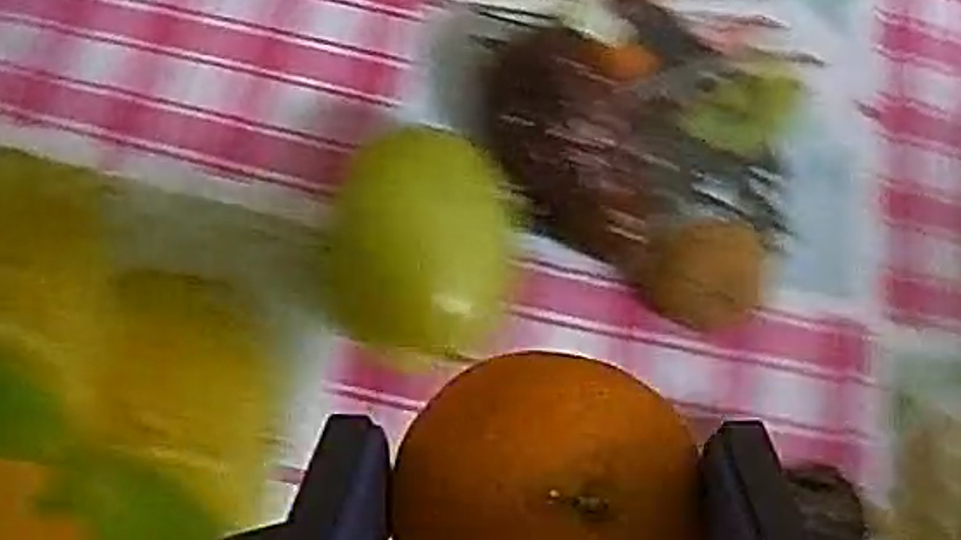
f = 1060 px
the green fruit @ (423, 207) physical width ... 36 mm
